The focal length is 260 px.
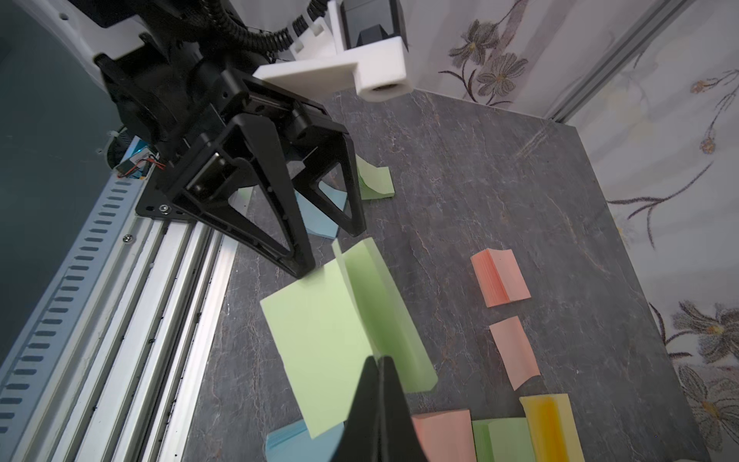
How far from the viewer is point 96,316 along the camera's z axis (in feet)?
0.94

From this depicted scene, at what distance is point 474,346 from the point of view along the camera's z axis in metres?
0.38

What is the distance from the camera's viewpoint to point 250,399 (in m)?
0.29

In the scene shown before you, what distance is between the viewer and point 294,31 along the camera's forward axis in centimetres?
15.9

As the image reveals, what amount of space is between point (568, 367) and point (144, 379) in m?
0.55

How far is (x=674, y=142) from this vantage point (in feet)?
1.55

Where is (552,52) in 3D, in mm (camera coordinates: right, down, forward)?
(390, -353, 574)

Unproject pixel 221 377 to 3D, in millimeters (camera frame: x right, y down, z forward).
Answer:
(-176, 162, 295)

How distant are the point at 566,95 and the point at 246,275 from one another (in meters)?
0.81

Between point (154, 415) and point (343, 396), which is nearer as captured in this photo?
point (343, 396)

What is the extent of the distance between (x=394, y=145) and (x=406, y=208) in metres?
0.13

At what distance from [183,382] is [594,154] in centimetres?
85.4

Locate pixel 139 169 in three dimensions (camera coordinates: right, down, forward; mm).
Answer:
(-315, -67, 345)

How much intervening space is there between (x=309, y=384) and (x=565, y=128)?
786 millimetres

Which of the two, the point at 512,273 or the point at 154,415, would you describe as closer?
the point at 154,415

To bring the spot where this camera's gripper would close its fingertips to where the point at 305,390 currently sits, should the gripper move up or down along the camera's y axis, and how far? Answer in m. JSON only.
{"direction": "down", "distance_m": 0.035}

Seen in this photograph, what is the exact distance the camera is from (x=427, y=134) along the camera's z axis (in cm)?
53.5

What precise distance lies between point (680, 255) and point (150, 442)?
0.79 m

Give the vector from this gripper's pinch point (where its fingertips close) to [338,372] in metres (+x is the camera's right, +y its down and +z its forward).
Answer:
(-0.021, 0.023, 0.044)

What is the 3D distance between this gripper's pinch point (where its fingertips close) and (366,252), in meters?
0.07

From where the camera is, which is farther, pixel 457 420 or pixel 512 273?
pixel 512 273

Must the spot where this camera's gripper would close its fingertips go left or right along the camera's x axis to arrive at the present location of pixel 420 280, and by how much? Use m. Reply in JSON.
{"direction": "right", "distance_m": 0.068}

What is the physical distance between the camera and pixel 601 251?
508 mm

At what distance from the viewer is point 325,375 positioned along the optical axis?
14.1 centimetres

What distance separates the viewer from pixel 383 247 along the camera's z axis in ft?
1.34

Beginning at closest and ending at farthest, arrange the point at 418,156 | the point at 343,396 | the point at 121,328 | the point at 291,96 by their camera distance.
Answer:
the point at 343,396
the point at 291,96
the point at 121,328
the point at 418,156

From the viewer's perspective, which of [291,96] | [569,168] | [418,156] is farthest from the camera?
[569,168]
